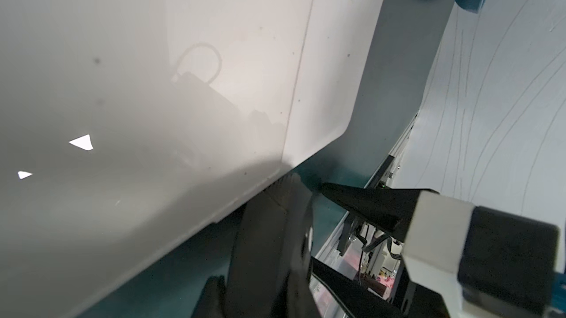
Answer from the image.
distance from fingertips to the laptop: 8 centimeters
